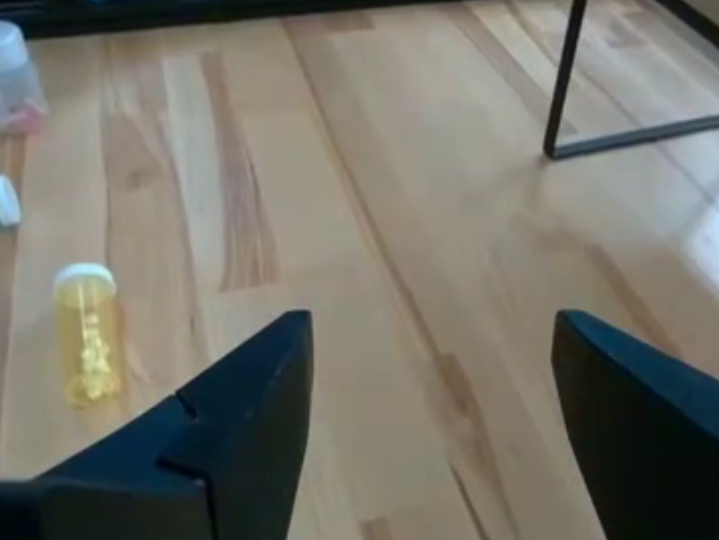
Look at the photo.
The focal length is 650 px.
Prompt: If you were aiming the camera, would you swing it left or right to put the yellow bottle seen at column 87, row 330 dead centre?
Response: left

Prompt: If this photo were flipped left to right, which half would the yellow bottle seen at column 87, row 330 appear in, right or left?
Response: right

